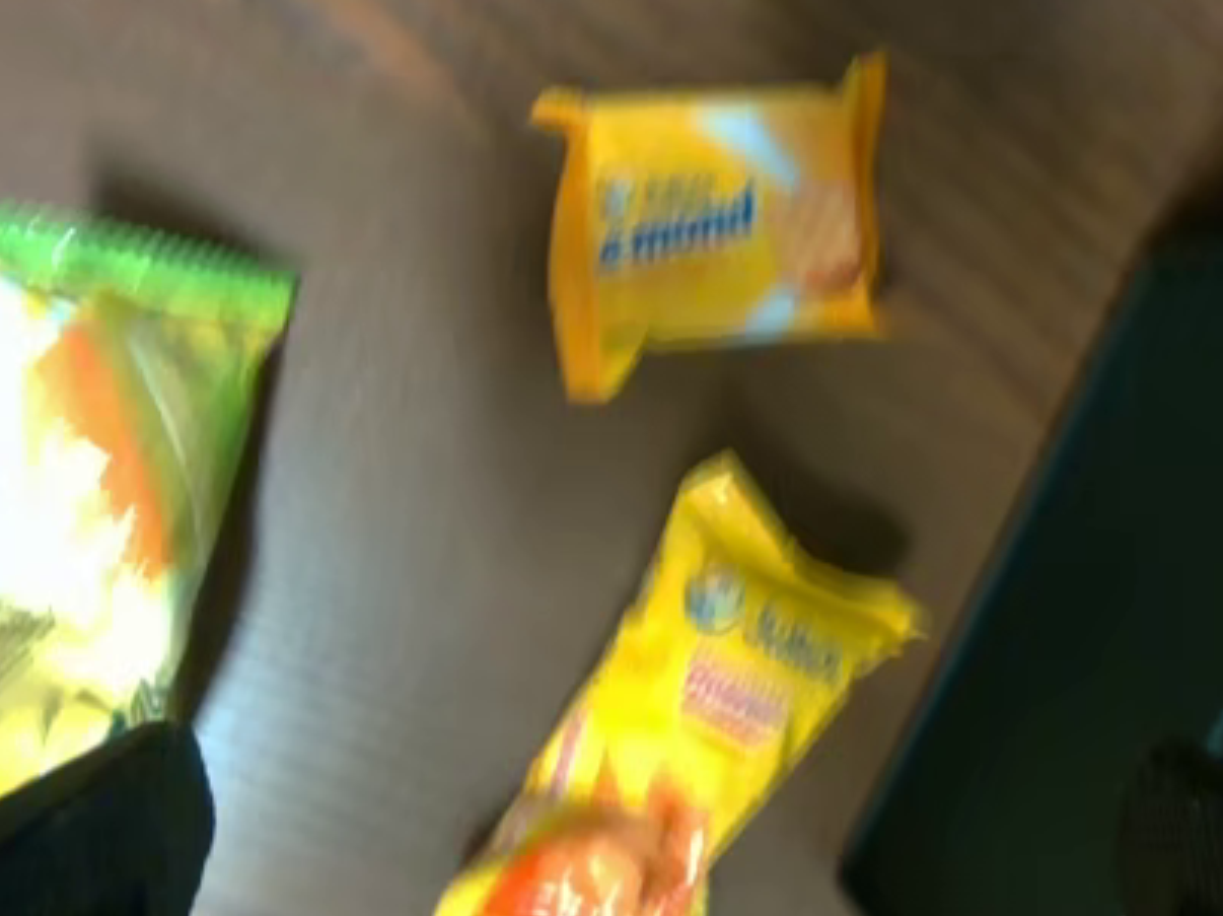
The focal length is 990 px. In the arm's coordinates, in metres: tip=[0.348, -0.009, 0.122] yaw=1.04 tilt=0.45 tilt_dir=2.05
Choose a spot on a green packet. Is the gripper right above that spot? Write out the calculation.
Green packet: pixel (132, 318)
Going straight down, the gripper lands at: (503, 529)
Error right in the image: about -0.070 m
Error up in the image: about 0.046 m
Image right, in the arm's axes = (cos(yaw), sin(yaw)) = (cos(1.04), sin(1.04)) = (0.506, 0.862)
Image up, in the arm's axes = (-sin(yaw), cos(yaw)) = (-0.862, 0.506)
Move = error right * image right + error up * image up = -0.070 * (0.506, 0.862) + 0.046 * (-0.862, 0.506) = (-0.075, -0.037) m
New position = tip + move = (0.348, -0.009) + (-0.075, -0.037) = (0.273, -0.046) m
Distance to move = sqrt((-0.075)^2 + (-0.037)^2) = 0.084 m
Lined up (within 0.02 m)? 0.084 >= 0.02, so no
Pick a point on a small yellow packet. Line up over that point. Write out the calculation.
Small yellow packet: pixel (719, 205)
Going straight down, the gripper lands at: (503, 529)
Error right in the image: about 0.041 m
Error up in the image: about 0.070 m
Image right, in the arm's axes = (cos(yaw), sin(yaw)) = (cos(1.04), sin(1.04)) = (0.506, 0.862)
Image up, in the arm's axes = (-sin(yaw), cos(yaw)) = (-0.862, 0.506)
Move = error right * image right + error up * image up = 0.041 * (0.506, 0.862) + 0.070 * (-0.862, 0.506) = (-0.040, 0.071) m
New position = tip + move = (0.348, -0.009) + (-0.040, 0.071) = (0.308, 0.062) m
Distance to move = sqrt((-0.040)^2 + 0.071^2) = 0.081 m
Lined up before the move (within 0.02 m)? 0.081 >= 0.02, so no
